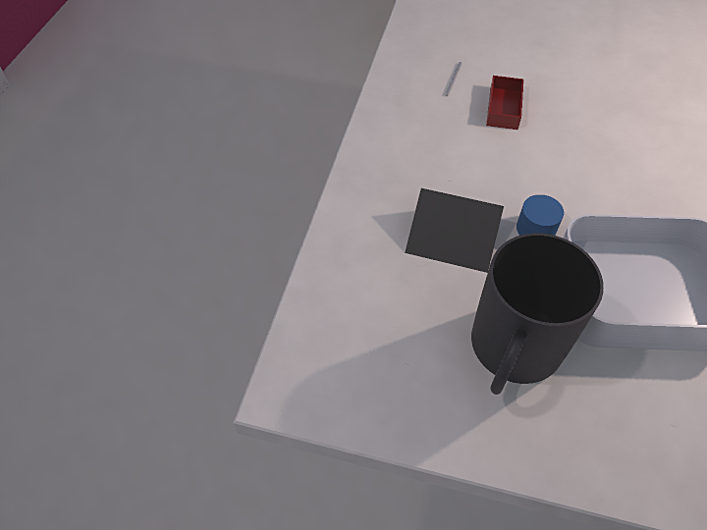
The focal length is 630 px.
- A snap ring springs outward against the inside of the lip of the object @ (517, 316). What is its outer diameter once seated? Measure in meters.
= 0.09
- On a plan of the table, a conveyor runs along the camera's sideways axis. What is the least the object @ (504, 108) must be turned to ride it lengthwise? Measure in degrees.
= 79
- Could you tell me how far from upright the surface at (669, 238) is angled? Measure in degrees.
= 2
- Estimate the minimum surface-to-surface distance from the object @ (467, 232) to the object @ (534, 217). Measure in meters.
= 0.02
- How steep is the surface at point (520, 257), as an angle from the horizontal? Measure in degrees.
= 90
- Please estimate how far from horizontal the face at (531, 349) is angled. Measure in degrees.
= 90
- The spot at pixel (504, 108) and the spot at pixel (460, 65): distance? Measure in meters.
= 0.10
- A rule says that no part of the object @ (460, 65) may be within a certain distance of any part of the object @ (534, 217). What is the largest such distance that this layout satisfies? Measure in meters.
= 0.21
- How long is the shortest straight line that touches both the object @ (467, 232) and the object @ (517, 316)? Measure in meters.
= 0.04
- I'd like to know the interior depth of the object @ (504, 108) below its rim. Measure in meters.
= 0.02
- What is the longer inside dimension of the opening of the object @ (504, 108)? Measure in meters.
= 0.07
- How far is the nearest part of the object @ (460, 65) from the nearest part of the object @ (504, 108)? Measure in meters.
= 0.05
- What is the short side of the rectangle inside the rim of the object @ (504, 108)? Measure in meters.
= 0.04
